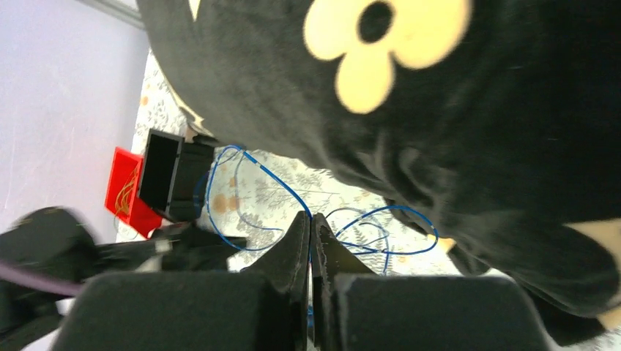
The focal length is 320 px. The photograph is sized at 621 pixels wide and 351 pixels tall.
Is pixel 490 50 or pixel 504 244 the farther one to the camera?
pixel 504 244

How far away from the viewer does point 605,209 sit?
0.179 metres

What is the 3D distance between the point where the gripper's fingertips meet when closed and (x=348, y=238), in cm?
31.2

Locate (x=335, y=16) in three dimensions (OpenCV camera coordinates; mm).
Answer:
(15, -108, 209)

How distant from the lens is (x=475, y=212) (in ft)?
0.748

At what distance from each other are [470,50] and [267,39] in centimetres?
14.9

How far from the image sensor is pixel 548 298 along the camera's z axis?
0.917ft

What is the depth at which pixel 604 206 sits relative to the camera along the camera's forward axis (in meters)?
0.179

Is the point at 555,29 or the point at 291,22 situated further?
the point at 291,22

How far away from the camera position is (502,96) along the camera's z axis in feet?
0.571

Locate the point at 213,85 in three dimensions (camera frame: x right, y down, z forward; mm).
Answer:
(-104, -97, 328)

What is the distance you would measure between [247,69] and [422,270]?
30.6 cm

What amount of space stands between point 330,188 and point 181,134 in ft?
1.308

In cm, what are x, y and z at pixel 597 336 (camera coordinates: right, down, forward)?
(26.2, 14.5, 29.0)

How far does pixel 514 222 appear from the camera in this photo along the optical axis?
21.1cm

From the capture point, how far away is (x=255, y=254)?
0.548 meters

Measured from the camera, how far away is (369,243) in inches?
17.00

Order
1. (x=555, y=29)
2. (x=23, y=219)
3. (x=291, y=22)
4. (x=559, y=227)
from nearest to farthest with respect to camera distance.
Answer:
(x=555, y=29) < (x=559, y=227) < (x=291, y=22) < (x=23, y=219)

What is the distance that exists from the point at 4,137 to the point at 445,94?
2.832ft

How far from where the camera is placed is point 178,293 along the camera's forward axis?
0.106ft

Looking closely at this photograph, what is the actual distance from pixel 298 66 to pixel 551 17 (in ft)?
0.513

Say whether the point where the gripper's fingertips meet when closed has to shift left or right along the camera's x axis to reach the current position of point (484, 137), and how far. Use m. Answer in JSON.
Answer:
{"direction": "right", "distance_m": 0.103}

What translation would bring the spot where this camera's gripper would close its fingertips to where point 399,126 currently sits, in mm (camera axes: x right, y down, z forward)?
(60, -55, 70)

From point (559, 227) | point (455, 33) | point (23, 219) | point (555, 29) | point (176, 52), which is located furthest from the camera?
point (176, 52)

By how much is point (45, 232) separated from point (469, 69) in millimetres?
361

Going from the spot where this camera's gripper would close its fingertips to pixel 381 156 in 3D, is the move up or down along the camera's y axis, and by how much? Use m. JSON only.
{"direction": "up", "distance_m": 0.036}

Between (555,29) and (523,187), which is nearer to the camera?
(555,29)
